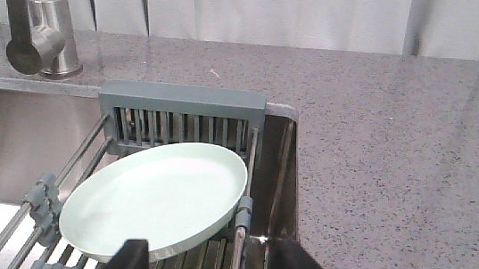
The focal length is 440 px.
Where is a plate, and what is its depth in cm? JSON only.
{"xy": [169, 195], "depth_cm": 44.9}
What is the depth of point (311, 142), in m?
0.438
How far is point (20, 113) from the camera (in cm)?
56.5
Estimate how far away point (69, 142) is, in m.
0.574
